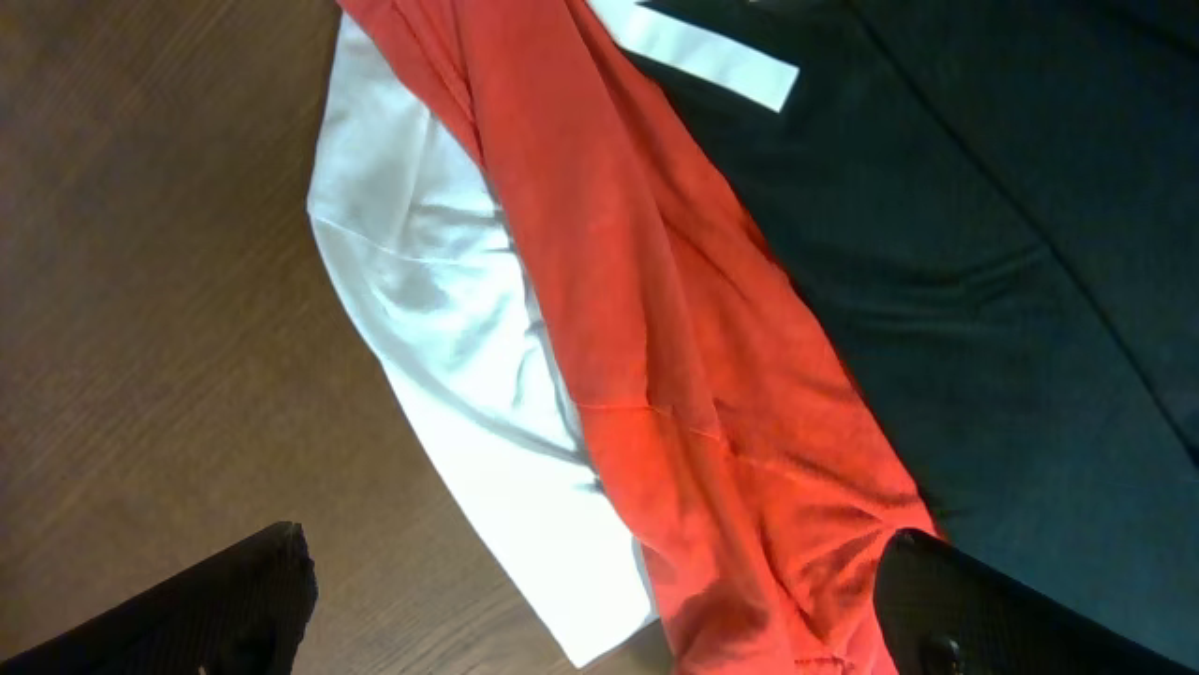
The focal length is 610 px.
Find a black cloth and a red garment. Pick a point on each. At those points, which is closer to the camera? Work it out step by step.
Black cloth: at (963, 180), depth ≈ 19.9 cm
Red garment: at (759, 486), depth ≈ 22.7 cm
Comparison: 19.9 < 22.7
Closer: black cloth
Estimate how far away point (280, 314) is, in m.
0.253
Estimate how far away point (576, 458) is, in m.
0.243
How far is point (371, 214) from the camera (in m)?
0.233
